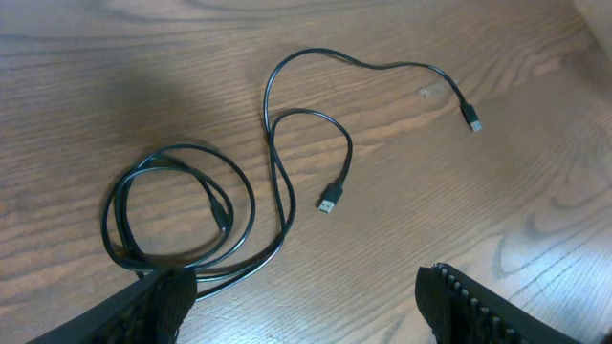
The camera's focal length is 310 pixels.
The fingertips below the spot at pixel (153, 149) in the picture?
Yes.
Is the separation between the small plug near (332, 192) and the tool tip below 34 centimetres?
Yes.
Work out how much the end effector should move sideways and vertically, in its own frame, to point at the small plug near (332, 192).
2.6 centimetres to the right, 9.5 centimetres down.
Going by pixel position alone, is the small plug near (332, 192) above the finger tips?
Yes.
